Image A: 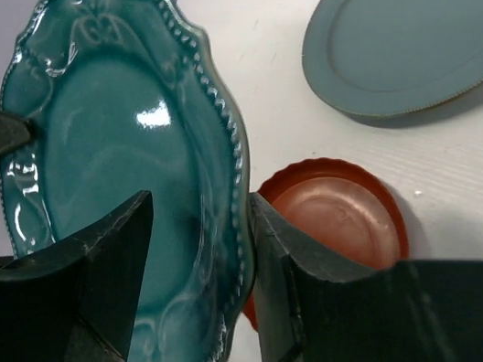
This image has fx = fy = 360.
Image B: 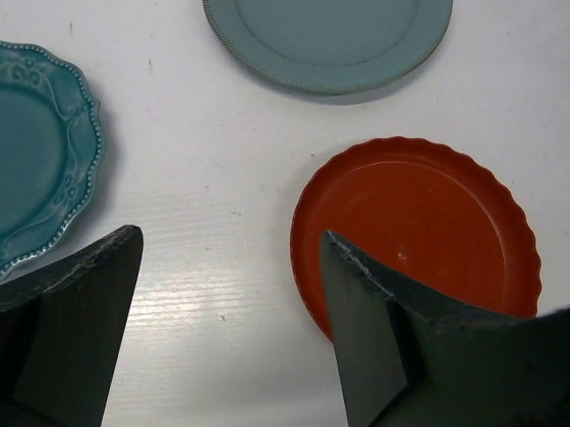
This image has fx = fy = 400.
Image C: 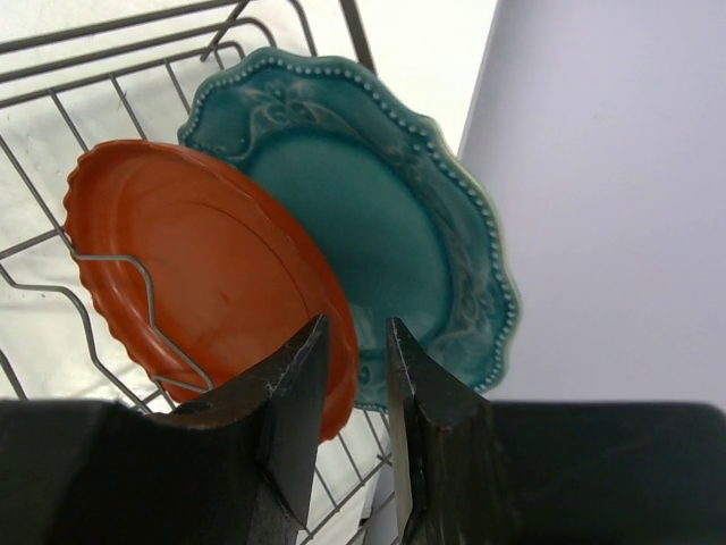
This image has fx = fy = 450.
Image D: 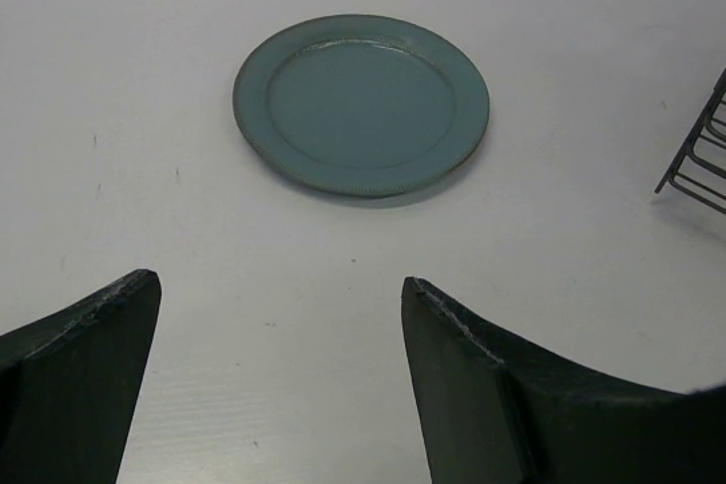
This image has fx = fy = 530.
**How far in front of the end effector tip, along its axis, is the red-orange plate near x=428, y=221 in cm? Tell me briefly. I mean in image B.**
The red-orange plate near x=428, y=221: 9.1 centimeters.

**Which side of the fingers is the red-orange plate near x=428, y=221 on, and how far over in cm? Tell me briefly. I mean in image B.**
14.2 centimeters right.

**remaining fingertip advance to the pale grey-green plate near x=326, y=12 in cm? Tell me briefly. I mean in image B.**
I'd say 26.6 centimeters.

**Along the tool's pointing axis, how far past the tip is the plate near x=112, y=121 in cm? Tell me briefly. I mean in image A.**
The plate near x=112, y=121: 5.1 centimeters.

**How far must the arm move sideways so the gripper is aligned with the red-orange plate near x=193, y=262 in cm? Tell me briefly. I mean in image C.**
Something like 8.1 centimeters left.

